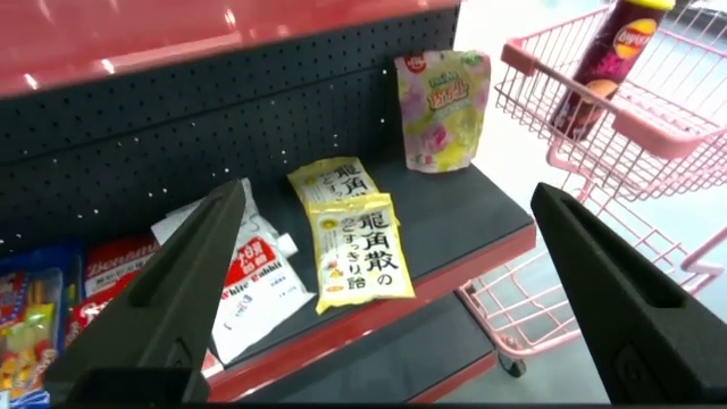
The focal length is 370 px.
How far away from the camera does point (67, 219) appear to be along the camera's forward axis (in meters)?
0.532

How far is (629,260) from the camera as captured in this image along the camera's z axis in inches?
3.58

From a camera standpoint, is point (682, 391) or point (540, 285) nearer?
point (682, 391)

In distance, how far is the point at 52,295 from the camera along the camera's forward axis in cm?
48.0

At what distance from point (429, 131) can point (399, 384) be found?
54.2cm

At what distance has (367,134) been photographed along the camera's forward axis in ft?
2.290

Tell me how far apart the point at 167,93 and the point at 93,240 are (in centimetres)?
26.8

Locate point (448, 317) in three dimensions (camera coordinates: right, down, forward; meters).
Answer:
(0.208, 0.254, 0.905)

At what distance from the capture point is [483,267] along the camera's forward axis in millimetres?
584

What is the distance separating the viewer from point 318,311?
1.601 feet

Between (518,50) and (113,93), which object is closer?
(113,93)

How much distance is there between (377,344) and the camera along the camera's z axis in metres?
0.861

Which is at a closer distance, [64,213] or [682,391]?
[682,391]

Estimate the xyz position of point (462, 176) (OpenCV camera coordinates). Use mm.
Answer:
(183, -66, 678)

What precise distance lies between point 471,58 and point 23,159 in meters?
0.652

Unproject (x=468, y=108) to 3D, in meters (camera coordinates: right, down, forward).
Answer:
(0.183, -0.181, 0.641)

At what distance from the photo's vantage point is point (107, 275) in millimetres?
512

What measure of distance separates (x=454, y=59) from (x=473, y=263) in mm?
333

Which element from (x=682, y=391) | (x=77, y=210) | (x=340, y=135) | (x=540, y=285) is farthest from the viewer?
(x=540, y=285)

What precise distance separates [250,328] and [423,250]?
26.7 centimetres

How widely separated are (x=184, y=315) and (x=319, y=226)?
19.09 inches

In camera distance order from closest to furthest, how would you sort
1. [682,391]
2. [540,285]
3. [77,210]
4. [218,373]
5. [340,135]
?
[682,391], [218,373], [77,210], [340,135], [540,285]

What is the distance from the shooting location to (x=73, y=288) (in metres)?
0.506
